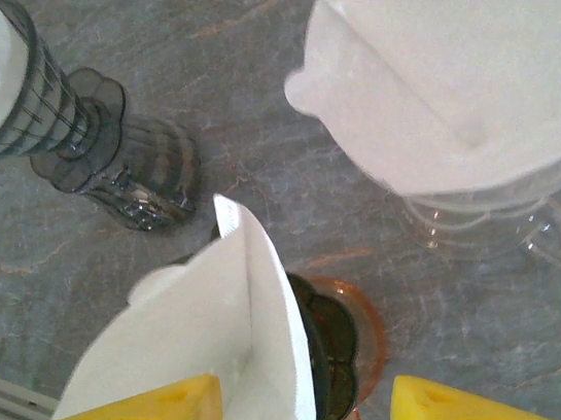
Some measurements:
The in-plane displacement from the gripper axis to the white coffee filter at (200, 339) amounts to 4.0 cm left and 2.5 cm down.
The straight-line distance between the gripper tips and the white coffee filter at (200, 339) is 6.9 cm.
